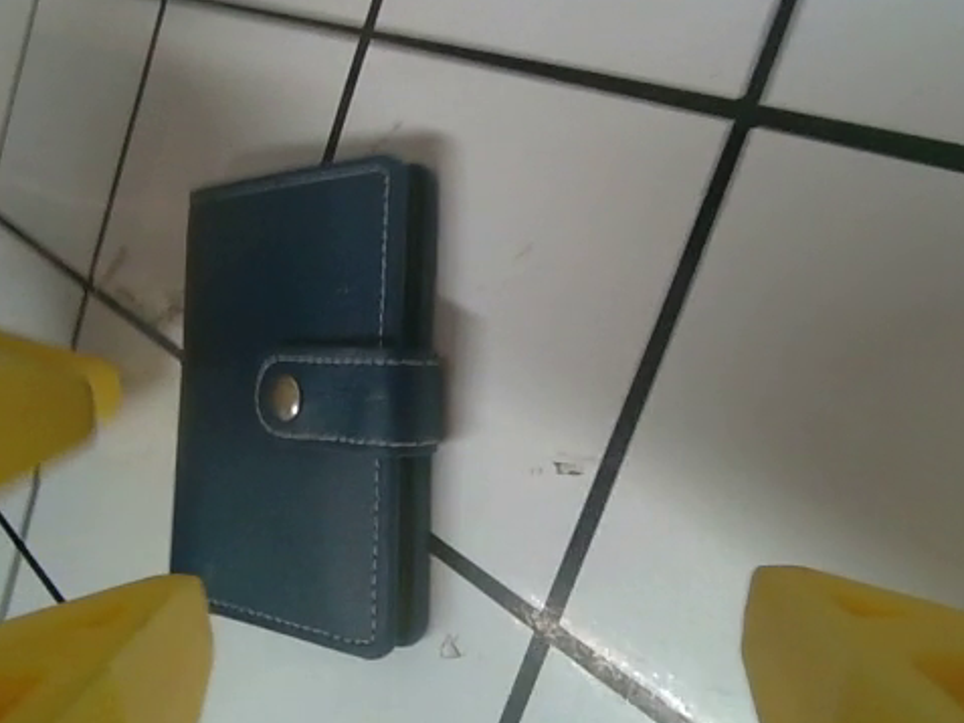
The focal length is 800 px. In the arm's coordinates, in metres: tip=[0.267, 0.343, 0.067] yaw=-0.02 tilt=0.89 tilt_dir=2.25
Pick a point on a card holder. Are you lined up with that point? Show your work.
Card holder: at (312, 368)
Spot straight below the gripper: (677, 560)
Error right in the image ≈ -0.070 m
Error up in the image ≈ 0.037 m
Image right, in the arm's axes = (cos(yaw), sin(yaw)) = (cos(-0.02), sin(-0.02)) = (1.000, -0.020)
Image up, in the arm's axes = (-sin(yaw), cos(yaw)) = (0.020, 1.000)
Move = error right * image right + error up * image up = -0.070 * (1.000, -0.020) + 0.037 * (0.020, 1.000) = (-0.069, 0.038) m
New position = tip + move = (0.267, 0.343) + (-0.069, 0.038) = (0.198, 0.381) m
Distance to move = sqrt((-0.069)^2 + 0.038^2) = 0.079 m
Lined up (within 0.02 m)? 0.079 >= 0.02, so no
